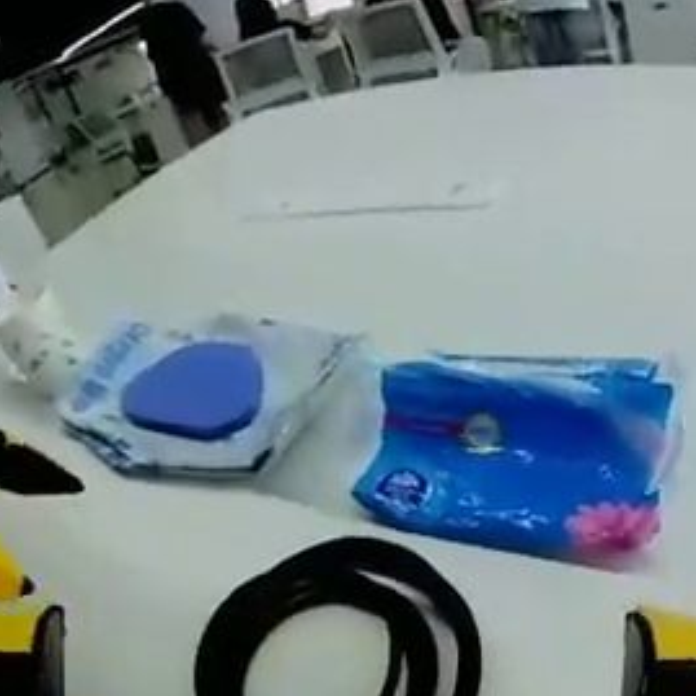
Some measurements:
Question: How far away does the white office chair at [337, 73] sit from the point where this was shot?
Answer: roughly 3.199 m

